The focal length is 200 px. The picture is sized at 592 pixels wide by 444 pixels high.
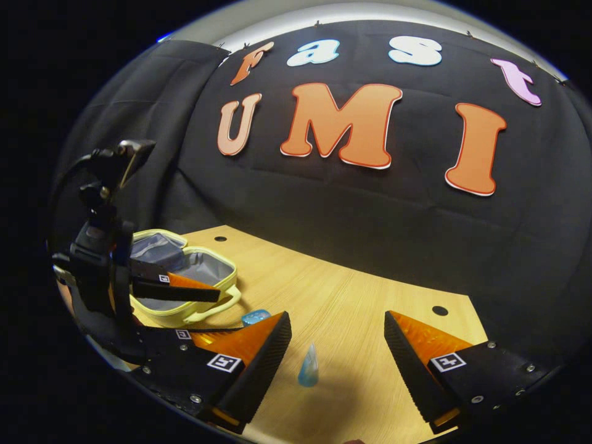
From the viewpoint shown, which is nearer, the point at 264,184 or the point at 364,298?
the point at 364,298

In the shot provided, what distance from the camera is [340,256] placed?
62.1cm

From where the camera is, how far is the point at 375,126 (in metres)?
0.446

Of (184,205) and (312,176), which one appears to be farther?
(184,205)

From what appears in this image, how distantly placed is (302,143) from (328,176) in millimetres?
153

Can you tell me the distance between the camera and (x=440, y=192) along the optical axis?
1.297 feet

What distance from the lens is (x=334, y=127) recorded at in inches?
20.22

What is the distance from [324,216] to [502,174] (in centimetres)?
54.8

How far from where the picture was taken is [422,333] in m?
0.088

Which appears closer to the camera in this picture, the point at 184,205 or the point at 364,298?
the point at 364,298

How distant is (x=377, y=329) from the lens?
13.08 inches

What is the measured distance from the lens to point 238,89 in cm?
73.6

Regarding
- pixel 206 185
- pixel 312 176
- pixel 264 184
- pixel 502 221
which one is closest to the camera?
pixel 502 221

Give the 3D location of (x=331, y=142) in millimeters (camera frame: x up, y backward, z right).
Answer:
(263, -531, 94)

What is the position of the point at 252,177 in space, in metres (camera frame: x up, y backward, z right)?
(0.192, -0.747, -0.174)

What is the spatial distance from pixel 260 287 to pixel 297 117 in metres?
0.591

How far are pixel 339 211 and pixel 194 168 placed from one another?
2.924ft

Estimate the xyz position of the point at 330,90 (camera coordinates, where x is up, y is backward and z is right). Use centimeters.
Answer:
(48.1, -50.3, 8.2)

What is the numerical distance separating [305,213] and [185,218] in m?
0.852

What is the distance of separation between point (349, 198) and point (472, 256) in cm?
41.0

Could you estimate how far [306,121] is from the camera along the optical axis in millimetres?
563

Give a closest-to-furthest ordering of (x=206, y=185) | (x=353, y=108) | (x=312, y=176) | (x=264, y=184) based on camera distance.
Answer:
(x=353, y=108) → (x=312, y=176) → (x=264, y=184) → (x=206, y=185)

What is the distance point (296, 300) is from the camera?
17.11 inches
